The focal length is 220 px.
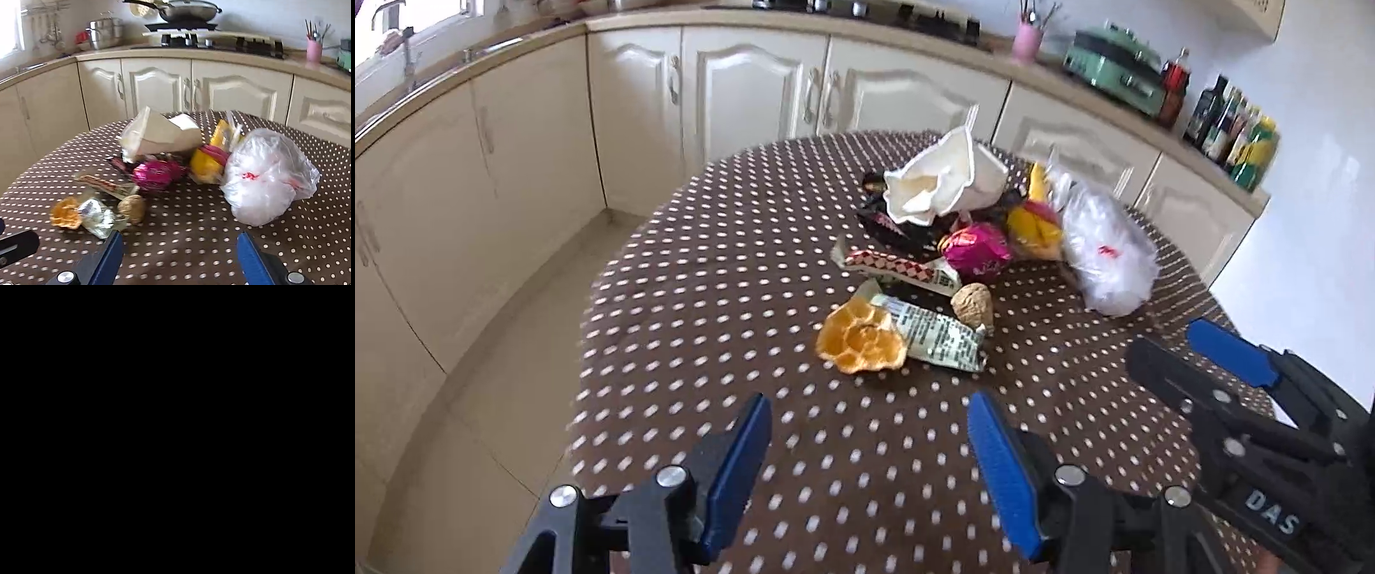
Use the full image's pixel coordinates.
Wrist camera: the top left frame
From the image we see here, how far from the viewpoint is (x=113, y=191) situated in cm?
22.4

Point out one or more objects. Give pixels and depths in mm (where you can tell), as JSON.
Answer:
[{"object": "plastic bag", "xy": [266, 178], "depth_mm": 191}, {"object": "stove", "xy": [216, 40]}, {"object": "wok", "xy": [189, 11], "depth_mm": 1000}]

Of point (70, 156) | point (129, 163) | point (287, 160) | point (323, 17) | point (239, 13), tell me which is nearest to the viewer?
point (287, 160)

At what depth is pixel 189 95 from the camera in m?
0.953

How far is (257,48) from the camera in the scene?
0.966m

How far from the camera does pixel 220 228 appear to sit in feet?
0.622

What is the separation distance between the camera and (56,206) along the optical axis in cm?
20.8

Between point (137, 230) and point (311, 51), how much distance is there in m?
1.159

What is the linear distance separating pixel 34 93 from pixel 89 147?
102.4cm

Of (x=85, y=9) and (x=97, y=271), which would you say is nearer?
(x=97, y=271)

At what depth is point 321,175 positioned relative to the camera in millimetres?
253

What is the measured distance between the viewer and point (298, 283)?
60 millimetres

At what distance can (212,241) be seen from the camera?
0.178 metres

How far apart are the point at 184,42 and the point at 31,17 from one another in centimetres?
131.9

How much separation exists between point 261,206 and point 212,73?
2.492 ft

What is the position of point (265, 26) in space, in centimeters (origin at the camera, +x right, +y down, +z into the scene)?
(51.7, -70.5, 110.4)

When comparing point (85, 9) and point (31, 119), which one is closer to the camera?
point (31, 119)

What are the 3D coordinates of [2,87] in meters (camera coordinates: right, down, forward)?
(-0.896, -0.335, 0.873)
